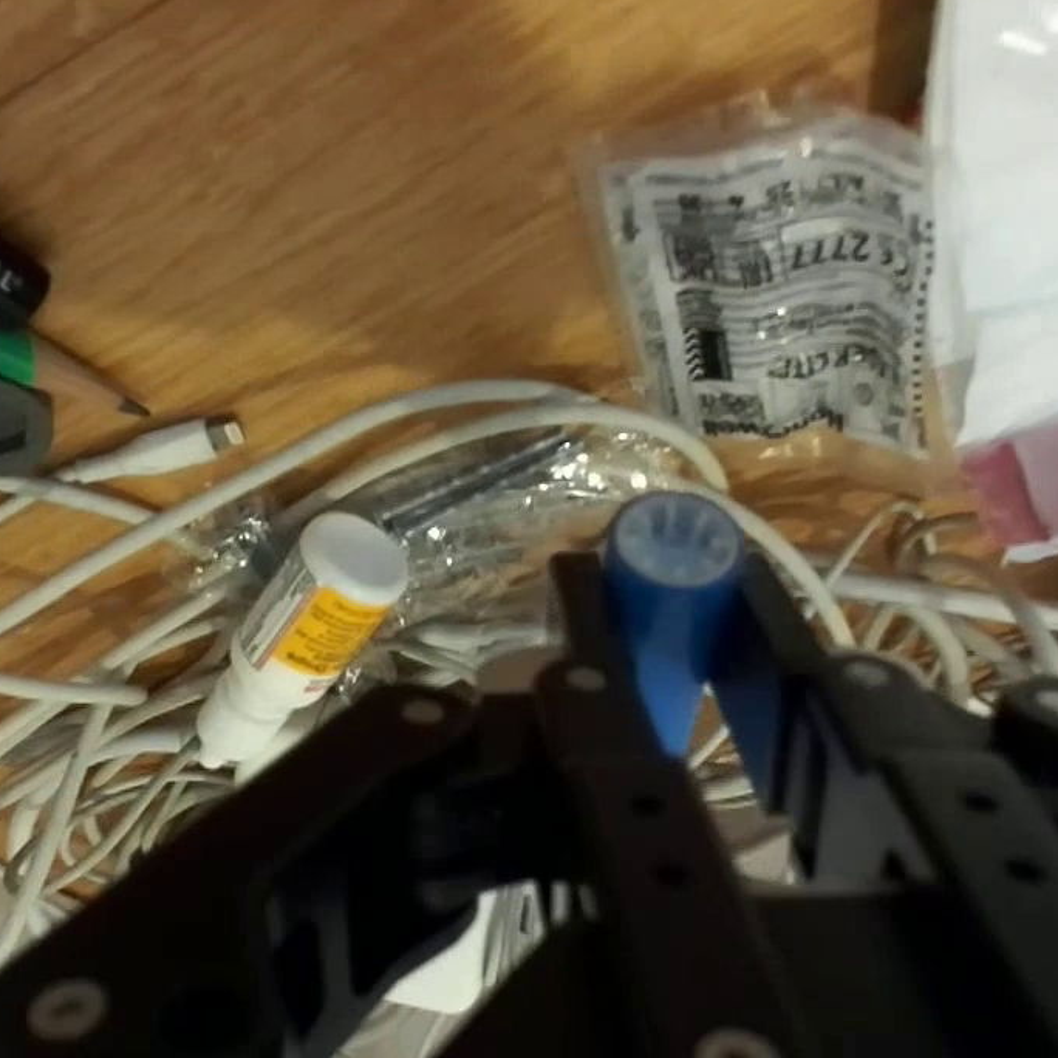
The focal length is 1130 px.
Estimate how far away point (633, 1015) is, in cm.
7.3
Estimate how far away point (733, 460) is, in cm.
26.0
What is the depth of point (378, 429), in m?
0.25
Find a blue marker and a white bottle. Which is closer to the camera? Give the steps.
Blue marker: pixel (676, 549), depth ≈ 15.8 cm
White bottle: pixel (327, 599), depth ≈ 24.4 cm
Depths: 15.8 < 24.4
Closer to the camera: blue marker
